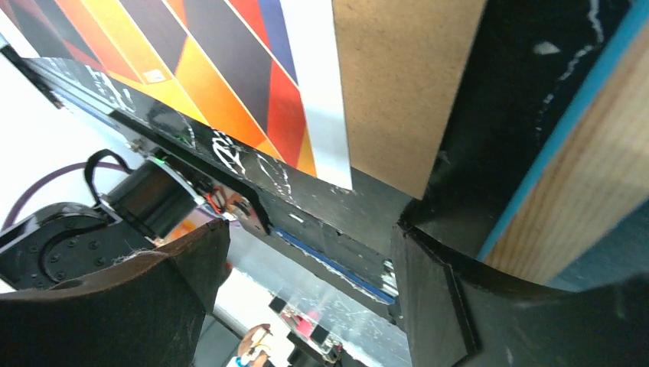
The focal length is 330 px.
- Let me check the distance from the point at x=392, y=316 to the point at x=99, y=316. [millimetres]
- around 230 millimetres
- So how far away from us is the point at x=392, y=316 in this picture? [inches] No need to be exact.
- around 10 inches
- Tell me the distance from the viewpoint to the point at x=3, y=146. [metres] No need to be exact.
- around 0.44 metres
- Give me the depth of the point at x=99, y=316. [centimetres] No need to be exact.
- around 6 centimetres
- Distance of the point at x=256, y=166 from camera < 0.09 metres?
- no
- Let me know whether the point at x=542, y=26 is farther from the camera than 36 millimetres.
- yes
